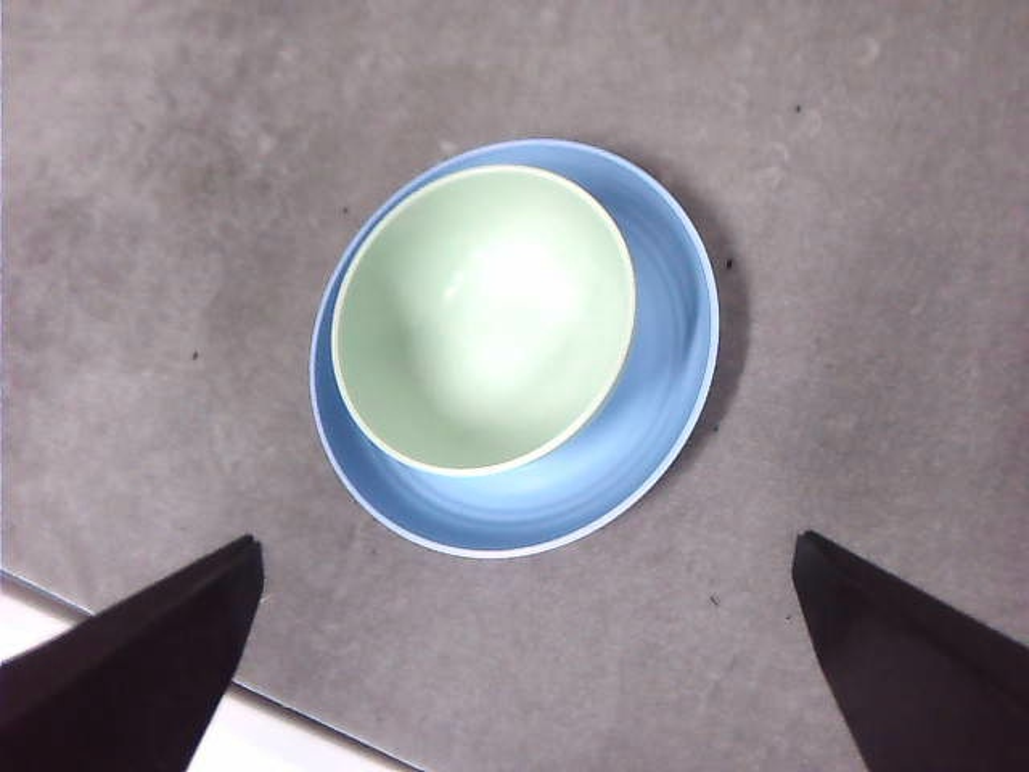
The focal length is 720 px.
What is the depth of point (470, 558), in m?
0.340
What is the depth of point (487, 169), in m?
0.321
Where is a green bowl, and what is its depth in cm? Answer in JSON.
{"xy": [484, 314], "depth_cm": 36.2}
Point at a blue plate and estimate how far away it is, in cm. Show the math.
Location: (534, 507)
Opposite edges: (360, 502), (667, 195)
Size in the image = sqrt((667 - 360)**2 + (502 - 195)**2) = 434 px
Real size ~ 19.9 cm
Distance from the camera = focal length * real size / size in the image = 720 * 19.9 / 434 = 33.0 cm
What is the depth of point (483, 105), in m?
0.400
